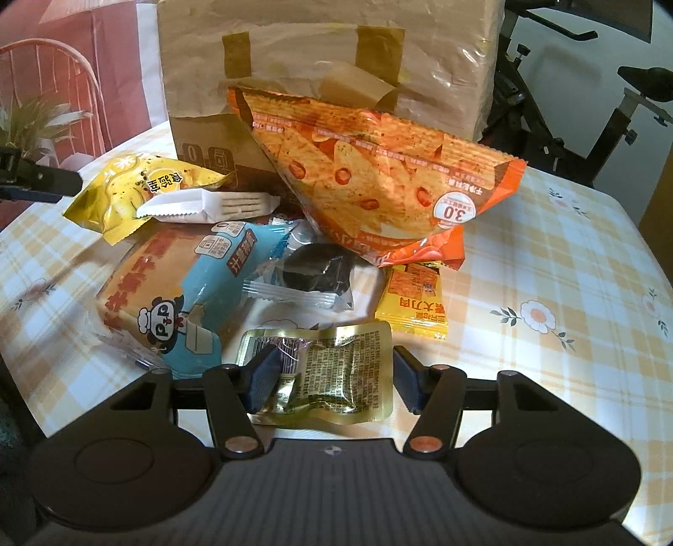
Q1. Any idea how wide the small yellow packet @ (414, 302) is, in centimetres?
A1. 3.8 centimetres

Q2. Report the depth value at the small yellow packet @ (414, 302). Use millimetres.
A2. 181 millimetres

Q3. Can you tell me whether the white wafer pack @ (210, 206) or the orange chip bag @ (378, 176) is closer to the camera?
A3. The orange chip bag

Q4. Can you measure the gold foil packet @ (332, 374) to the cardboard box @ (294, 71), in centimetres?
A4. 18.5 centimetres

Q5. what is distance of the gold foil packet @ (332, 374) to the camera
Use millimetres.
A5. 124 millimetres

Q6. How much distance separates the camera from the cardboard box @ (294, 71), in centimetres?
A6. 17.5 centimetres

